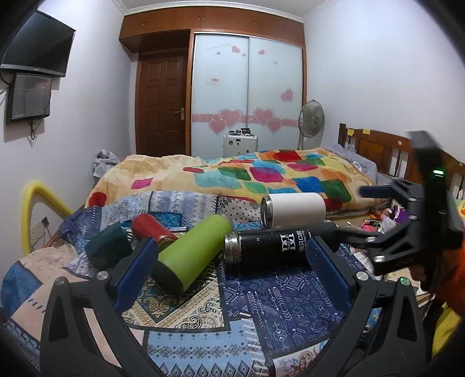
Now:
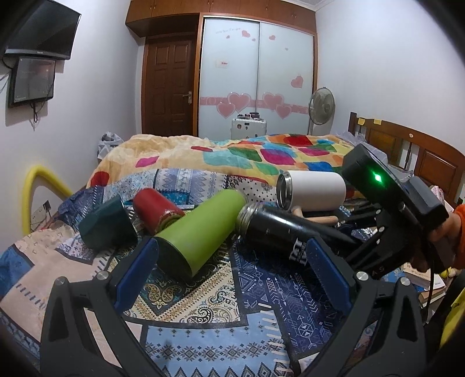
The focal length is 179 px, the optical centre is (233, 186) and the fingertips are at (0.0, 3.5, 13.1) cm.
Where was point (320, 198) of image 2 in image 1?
[300, 217]
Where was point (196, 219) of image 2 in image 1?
[186, 243]
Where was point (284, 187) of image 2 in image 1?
[266, 209]
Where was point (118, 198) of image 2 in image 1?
[119, 224]
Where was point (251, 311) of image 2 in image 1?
[234, 319]
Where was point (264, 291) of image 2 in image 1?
[245, 302]
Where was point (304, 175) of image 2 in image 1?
[285, 197]
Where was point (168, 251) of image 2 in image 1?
[163, 270]
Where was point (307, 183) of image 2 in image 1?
[287, 205]
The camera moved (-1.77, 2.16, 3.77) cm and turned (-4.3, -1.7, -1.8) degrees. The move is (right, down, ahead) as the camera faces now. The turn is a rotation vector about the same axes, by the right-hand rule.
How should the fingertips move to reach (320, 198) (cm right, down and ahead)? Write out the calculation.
Match in image 1: (300, 217)
Lens distortion: too large to triangulate
Depth ≈ 30.4 cm
Right of the camera ≈ 16.2 cm
Down from the camera ≈ 2.1 cm
From the fingertips = (right, down, depth) - fingertips = (16.2, 2.1, 30.4) - (0.0, 3.5, 13.1) = (16.2, -1.4, 17.3) cm
Between the fingers? no
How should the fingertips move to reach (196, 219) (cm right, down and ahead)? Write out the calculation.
Match in image 1: (186, 243)
Lens distortion: small
Corrected for the turn = (186, 243) rotated by (4.3, 1.7, 1.8) degrees = (191, 227)
Shift in y = 227 - 219 = 8 px, too small to triangulate
Depth ≈ 20.8 cm
Right of the camera ≈ -4.3 cm
Down from the camera ≈ 4.0 cm
From the fingertips = (right, down, depth) - fingertips = (-4.3, 4.0, 20.8) - (0.0, 3.5, 13.1) = (-4.3, 0.5, 7.7) cm
Between the fingers? no
